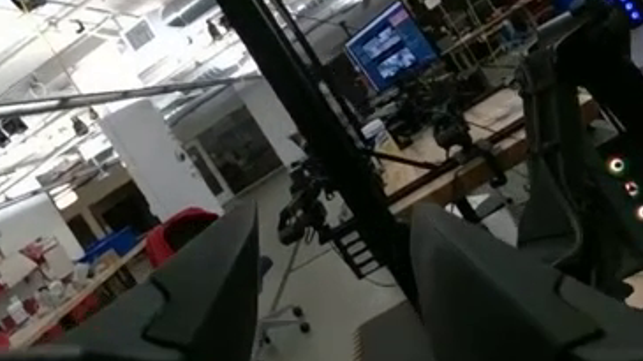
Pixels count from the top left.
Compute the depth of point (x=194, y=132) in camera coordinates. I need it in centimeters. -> Its depth is about 497cm.
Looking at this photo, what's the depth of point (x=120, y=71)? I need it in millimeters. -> About 4710mm from the camera.
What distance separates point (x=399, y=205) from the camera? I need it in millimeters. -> Roughly 2033mm from the viewpoint.
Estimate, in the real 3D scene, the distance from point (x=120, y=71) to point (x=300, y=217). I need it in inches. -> Estimated: 130in.
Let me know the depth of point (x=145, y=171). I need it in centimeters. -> Roughly 484cm.
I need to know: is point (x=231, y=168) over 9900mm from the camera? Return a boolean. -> false
